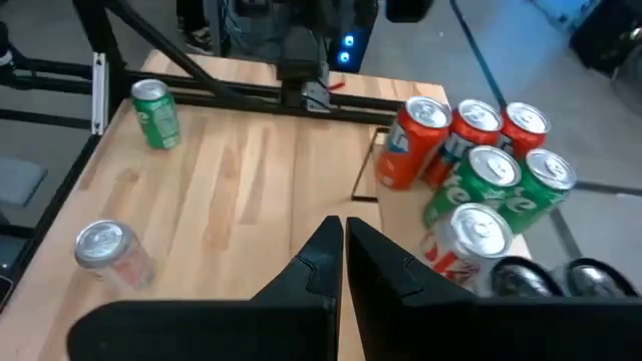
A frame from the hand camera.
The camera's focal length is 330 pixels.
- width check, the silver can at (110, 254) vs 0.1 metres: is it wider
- no
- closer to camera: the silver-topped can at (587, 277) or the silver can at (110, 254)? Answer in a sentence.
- The nearer one is the silver-topped can.
